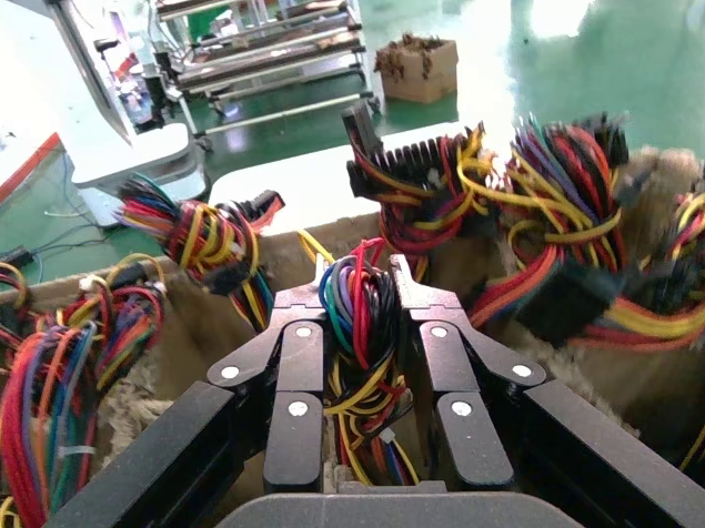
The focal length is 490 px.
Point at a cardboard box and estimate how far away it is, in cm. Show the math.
Pixel: (416, 61)
Endpoints: (377, 65), (455, 72)
Size in the image = √((455 − 377)² + (72 − 65)²) = 78 px
Real size ≈ 47.5 cm
Distance from the camera = focal length × real size / size in the image = 490 × 47.5 / 78 = 298.4 cm
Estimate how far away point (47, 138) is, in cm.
388.8
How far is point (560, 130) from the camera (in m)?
0.21
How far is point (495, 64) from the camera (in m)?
3.21
